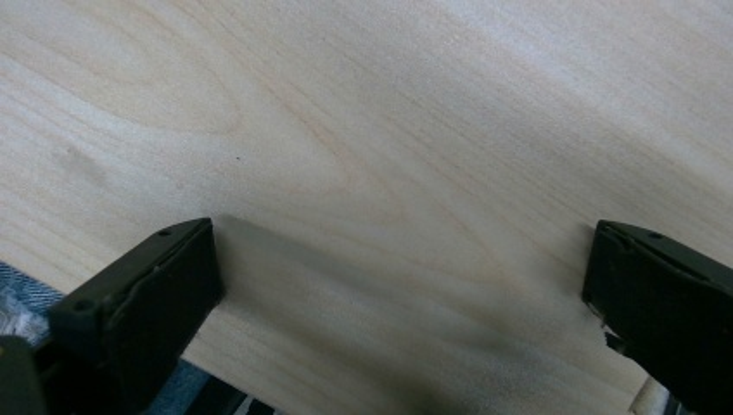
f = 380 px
From the viewpoint of this photo, the spot at <507, 185> is 0.097 m away.
Of the two, the spot at <650, 306> and the spot at <503, 201>, the farther is the spot at <503, 201>.
Taking depth into account, the spot at <173, 173> and the spot at <332, 391> are 0.074 m apart.
Seen from the camera, the spot at <332, 391> lies at a depth of 0.107 m.
Measured in 3D, the distance from the spot at <192, 196> to the spot at <503, 201> is 0.081 m.
The spot at <650, 306> and the spot at <507, 185> are 0.040 m apart.
From the lens, the spot at <405, 379> is about 0.106 m away.
